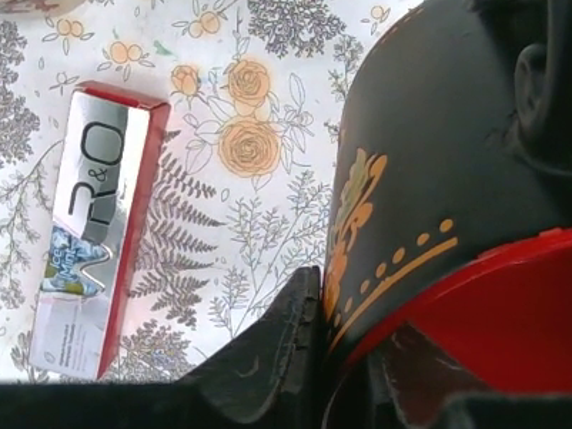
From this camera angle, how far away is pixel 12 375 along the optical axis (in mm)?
474

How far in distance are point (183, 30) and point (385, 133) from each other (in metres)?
0.29

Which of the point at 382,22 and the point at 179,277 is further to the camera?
the point at 179,277

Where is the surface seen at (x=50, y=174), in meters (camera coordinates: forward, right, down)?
(0.423, -0.154, -0.027)

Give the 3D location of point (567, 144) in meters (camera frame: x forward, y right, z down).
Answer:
(0.084, 0.040, -0.010)

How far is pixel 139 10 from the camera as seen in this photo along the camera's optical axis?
0.38 meters

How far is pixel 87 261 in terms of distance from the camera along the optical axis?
15.39 inches

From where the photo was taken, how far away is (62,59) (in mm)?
398

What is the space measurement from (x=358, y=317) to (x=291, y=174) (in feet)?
1.00

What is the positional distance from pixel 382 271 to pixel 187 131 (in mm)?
319

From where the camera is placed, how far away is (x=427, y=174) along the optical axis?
105mm

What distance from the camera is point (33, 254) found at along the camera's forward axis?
1.448 feet

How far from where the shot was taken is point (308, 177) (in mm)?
401

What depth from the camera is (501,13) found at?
13.4cm

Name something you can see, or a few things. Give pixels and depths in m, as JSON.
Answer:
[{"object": "mug", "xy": [482, 170], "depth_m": 0.096}]

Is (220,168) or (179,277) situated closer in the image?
(220,168)

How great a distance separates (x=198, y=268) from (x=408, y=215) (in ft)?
1.11

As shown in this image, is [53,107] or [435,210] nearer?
[435,210]
